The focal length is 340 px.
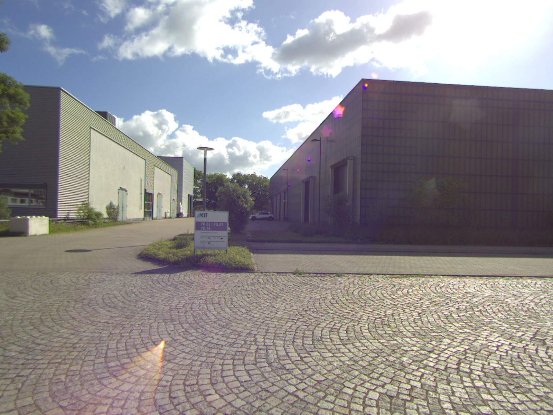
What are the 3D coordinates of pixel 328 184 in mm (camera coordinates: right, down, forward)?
(4563, -1922, 29937)

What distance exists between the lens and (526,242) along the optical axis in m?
17.2

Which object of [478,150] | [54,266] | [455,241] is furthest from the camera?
[478,150]

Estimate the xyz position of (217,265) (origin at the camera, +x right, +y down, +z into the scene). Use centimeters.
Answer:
(-144, 135, 823)

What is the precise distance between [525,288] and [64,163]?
25.1 m

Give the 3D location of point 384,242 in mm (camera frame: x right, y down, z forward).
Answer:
(4816, 1485, 15284)

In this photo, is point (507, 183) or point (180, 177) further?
point (180, 177)

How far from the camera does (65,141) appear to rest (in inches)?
890

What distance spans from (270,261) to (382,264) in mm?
3011

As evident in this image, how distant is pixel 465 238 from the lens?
17.1m

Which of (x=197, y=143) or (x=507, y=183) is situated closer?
(x=197, y=143)

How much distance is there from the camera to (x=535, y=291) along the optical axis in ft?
21.9

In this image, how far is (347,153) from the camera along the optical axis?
2521 centimetres

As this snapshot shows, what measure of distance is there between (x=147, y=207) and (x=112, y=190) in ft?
43.9

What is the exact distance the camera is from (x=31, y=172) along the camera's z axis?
21282mm

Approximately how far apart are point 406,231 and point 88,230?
15899mm

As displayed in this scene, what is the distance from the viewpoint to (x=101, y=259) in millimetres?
8357

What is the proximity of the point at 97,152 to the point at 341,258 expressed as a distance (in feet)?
83.7

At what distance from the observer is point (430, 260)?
33.3 feet

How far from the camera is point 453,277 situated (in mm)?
7828

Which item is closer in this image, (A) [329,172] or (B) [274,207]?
(A) [329,172]

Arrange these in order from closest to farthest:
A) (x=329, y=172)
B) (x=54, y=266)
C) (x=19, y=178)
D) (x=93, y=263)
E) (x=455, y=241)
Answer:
1. (x=54, y=266)
2. (x=93, y=263)
3. (x=455, y=241)
4. (x=19, y=178)
5. (x=329, y=172)

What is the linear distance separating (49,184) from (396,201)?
2302 cm
